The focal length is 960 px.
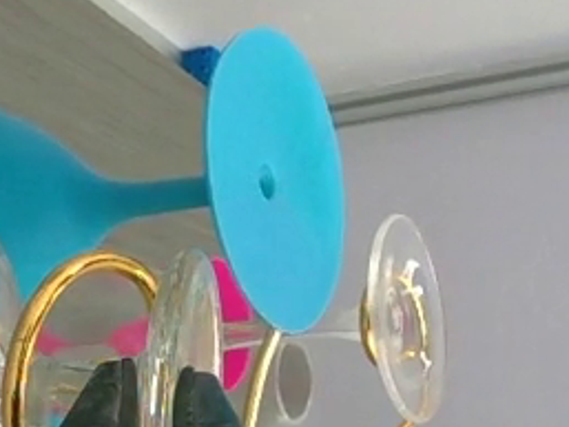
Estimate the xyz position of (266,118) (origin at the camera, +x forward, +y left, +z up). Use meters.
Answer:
(0.236, 0.005, 0.023)

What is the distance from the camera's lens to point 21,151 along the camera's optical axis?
0.261 m

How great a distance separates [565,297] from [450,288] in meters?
0.110

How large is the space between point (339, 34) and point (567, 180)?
266mm

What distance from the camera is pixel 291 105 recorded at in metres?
0.248

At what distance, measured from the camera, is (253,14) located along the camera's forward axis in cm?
88.0

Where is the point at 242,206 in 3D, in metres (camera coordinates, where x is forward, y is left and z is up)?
(0.222, 0.010, 0.001)

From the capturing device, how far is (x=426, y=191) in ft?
3.383

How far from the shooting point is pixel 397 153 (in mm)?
1054

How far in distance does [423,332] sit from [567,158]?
2.256ft

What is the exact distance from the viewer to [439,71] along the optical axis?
101.3 centimetres

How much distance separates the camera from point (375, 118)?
1066 mm

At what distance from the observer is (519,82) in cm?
100.3

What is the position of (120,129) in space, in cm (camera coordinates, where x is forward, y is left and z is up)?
(81.0, 14.1, 7.1)

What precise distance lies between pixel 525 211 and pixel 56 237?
0.788m

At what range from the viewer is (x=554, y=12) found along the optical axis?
90.4cm
